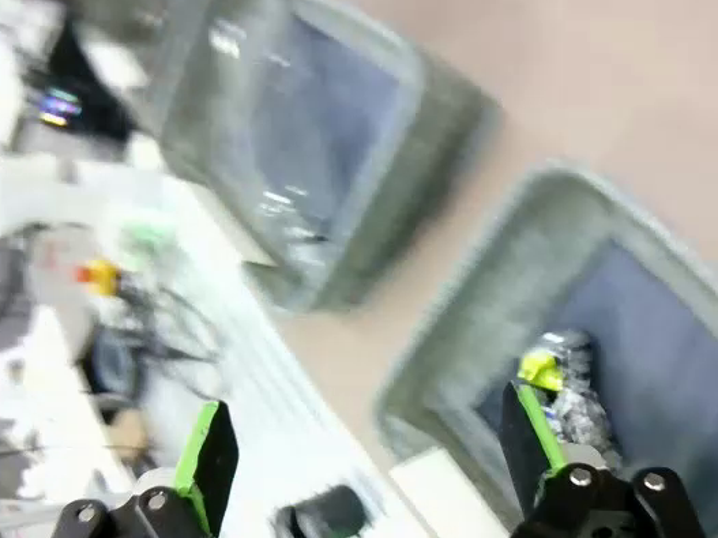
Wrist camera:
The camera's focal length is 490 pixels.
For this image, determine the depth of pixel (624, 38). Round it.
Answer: 0.30 metres
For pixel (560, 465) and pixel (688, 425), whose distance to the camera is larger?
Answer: pixel (688, 425)
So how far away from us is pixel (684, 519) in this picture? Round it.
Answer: 0.07 metres
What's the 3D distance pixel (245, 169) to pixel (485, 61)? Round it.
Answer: 0.26 metres
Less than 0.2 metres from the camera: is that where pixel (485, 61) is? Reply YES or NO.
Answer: NO
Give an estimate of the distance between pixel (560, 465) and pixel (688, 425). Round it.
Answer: 0.24 metres
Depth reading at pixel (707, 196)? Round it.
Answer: 0.27 metres
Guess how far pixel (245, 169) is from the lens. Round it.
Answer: 0.49 metres
